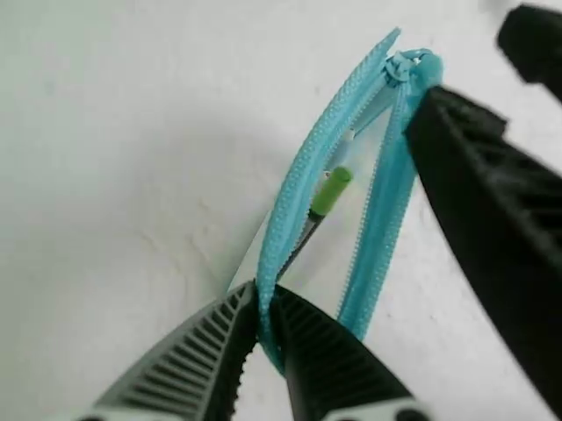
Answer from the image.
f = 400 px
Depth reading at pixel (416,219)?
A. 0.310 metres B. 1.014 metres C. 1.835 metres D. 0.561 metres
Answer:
A
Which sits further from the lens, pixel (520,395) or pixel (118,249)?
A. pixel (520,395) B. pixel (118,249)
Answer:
B
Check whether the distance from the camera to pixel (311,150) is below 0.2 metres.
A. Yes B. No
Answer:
A
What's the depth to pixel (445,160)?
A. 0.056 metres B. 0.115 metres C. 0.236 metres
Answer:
B
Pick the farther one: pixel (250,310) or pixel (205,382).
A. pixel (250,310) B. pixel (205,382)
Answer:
A
